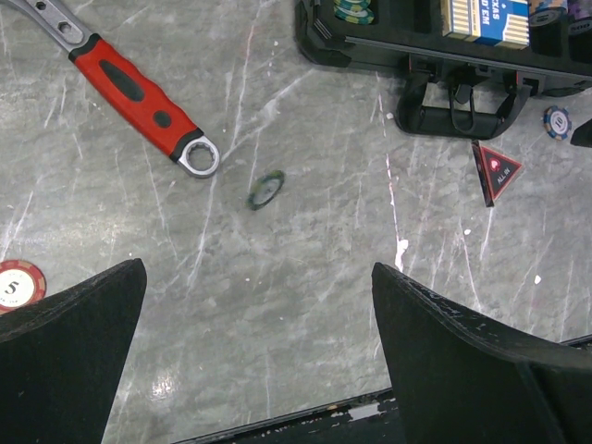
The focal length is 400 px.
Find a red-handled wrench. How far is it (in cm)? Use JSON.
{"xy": [139, 99], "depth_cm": 30.0}
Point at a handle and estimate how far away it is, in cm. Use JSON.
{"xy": [427, 120], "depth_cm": 37.3}
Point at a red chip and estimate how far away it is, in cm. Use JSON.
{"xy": [13, 281], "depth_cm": 27.9}
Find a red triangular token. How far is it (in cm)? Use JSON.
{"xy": [498, 166], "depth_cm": 41.4}
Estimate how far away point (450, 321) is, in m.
0.09
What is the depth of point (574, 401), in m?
0.05
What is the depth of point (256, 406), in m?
0.33
